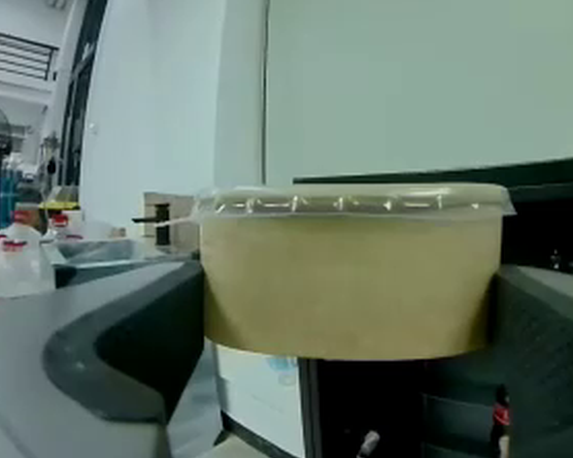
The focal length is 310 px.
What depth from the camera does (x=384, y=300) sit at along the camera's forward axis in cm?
7.9

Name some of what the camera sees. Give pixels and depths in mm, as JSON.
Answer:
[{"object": "container", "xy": [351, 271], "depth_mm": 79}]

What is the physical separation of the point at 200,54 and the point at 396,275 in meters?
1.460

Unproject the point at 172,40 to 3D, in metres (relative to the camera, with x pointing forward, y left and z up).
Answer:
(1.448, 0.662, 0.959)

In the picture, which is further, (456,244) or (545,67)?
(545,67)

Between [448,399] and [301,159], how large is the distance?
88.0 cm

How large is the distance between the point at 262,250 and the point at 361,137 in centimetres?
95.7

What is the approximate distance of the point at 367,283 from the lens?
79 millimetres

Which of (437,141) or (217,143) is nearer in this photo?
(437,141)

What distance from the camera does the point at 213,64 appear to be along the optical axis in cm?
117.6

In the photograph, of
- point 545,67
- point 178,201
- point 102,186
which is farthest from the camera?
point 102,186

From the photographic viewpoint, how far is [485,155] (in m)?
0.700

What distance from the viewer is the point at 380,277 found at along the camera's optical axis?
0.078 meters

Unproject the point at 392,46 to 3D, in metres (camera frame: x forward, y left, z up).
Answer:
(0.826, -0.332, 0.567)

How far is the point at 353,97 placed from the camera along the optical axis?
96.3cm

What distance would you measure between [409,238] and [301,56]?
1.232 meters

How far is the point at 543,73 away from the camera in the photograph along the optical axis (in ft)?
1.791

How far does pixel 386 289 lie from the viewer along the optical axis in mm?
78
